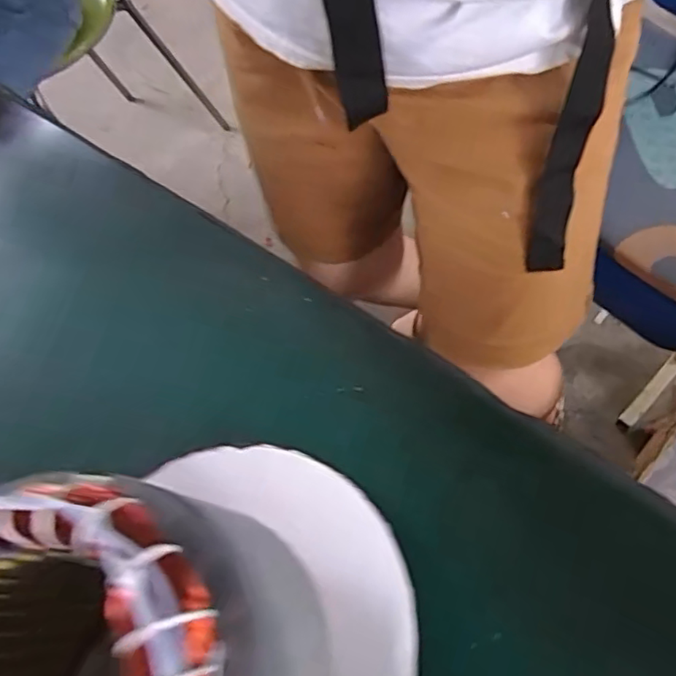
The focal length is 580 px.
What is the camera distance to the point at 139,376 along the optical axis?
45.6cm

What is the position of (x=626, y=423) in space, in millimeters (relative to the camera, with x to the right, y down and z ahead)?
(531, 153, 1023)

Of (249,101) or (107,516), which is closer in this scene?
(107,516)

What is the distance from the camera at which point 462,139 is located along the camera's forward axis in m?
0.413

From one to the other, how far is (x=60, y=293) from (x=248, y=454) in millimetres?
227

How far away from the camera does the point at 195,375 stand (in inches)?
17.63

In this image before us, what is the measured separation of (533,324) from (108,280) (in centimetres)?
36.2

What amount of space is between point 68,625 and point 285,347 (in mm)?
190

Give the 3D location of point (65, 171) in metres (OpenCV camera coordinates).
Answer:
(-0.230, -0.149, 0.530)

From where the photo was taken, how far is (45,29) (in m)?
1.086

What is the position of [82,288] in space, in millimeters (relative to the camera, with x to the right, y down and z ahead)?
(-195, -43, 491)

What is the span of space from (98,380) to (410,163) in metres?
0.288

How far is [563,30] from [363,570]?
13.16 inches

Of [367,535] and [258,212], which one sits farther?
[258,212]

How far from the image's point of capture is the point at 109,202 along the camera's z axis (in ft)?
1.694

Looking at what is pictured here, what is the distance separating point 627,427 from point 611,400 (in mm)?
68

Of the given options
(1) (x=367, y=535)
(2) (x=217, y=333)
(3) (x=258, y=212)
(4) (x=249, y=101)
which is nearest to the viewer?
(1) (x=367, y=535)

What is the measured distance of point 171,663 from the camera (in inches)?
7.04

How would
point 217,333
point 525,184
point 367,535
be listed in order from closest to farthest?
point 367,535
point 525,184
point 217,333

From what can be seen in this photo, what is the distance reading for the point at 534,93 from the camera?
0.375 meters

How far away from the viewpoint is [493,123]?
397 mm

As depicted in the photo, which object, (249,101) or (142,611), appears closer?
(142,611)

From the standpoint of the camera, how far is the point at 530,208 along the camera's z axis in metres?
0.426
